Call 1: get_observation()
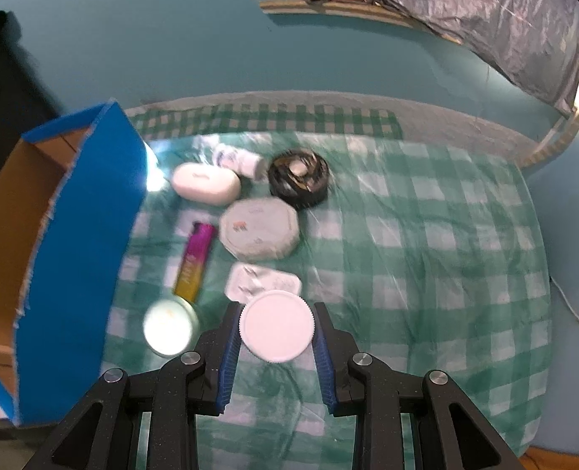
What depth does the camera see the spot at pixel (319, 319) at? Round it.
10 cm
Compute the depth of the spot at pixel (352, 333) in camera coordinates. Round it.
20 cm
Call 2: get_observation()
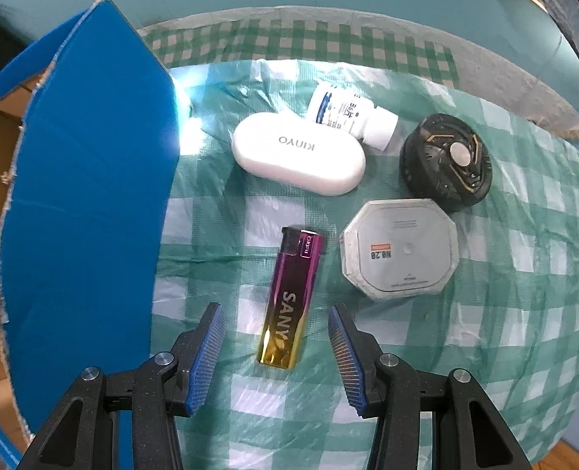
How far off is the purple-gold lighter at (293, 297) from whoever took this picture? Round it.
14 cm
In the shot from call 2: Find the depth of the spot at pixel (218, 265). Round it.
15 cm
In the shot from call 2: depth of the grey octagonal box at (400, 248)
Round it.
12 cm
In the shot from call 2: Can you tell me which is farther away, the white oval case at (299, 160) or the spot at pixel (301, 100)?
the spot at pixel (301, 100)
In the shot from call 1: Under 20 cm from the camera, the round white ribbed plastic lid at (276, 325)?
yes
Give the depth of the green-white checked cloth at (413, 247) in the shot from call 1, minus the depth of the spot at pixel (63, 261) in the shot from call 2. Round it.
16 cm
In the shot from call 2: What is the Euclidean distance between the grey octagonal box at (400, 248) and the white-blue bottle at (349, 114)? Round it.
8 cm
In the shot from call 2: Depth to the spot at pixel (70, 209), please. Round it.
7 cm
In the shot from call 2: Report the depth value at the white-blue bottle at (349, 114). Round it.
13 cm
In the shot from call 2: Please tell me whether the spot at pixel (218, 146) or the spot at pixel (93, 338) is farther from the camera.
the spot at pixel (218, 146)
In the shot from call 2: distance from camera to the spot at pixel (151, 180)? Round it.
13 cm
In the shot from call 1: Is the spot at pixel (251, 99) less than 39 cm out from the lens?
no
